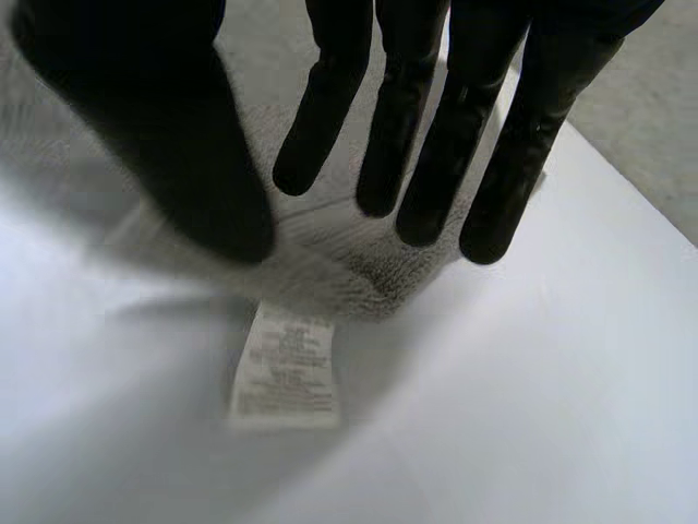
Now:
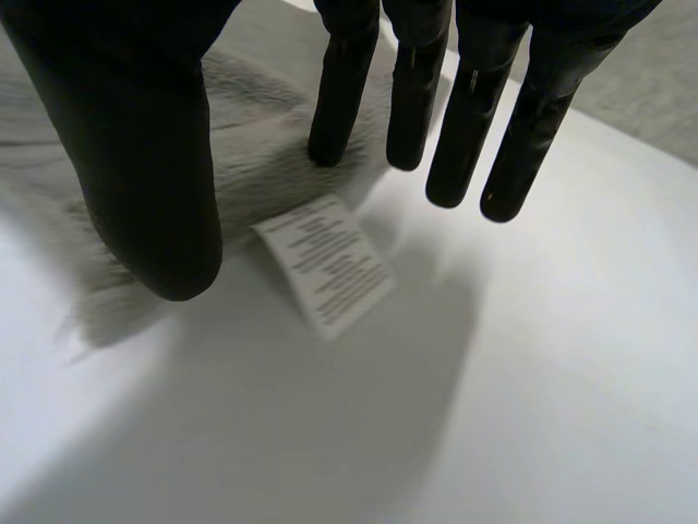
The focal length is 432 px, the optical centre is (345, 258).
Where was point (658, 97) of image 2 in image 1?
out of view
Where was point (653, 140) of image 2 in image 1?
out of view
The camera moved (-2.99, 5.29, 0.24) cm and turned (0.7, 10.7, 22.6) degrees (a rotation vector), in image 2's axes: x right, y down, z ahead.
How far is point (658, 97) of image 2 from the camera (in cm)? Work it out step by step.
Match in image 1: out of view, so can't triangulate
Depth ≈ 55.5 cm
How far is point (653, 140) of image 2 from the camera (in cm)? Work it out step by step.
Match in image 1: out of view, so can't triangulate
Depth ≈ 58.0 cm
